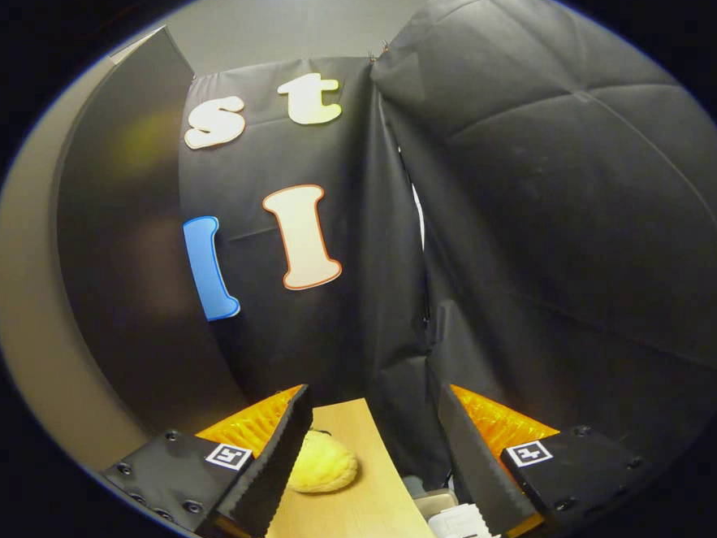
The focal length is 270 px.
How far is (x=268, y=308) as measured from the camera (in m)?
0.666

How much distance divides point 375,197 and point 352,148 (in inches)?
7.50

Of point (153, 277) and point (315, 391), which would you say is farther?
point (315, 391)

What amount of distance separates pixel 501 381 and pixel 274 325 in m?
0.606

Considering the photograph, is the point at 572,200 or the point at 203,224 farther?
the point at 203,224

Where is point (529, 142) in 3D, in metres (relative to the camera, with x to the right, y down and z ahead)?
(0.249, -0.220, 0.288)

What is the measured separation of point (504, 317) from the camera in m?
0.469

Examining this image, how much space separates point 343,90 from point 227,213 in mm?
605

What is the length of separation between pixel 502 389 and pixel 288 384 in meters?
0.594

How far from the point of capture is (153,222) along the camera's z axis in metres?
0.317

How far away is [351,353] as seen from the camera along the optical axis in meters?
0.758

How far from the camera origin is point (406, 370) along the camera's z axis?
2.468ft

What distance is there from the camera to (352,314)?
0.751 metres

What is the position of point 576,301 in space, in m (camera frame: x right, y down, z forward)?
(0.321, 0.051, 0.287)

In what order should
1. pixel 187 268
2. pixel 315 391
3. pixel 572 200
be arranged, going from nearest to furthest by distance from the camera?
1. pixel 572 200
2. pixel 187 268
3. pixel 315 391

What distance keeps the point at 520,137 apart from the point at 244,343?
2.633 feet

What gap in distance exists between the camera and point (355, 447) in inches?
18.24

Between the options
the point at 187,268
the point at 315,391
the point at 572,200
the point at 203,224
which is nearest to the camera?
the point at 572,200

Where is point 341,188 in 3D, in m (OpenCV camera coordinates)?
(-0.050, -0.258, 0.713)

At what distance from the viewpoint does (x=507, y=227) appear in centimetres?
40.7

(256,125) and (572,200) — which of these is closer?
(572,200)

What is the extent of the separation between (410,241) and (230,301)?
51.7 cm

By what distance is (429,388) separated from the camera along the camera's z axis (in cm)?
72.0
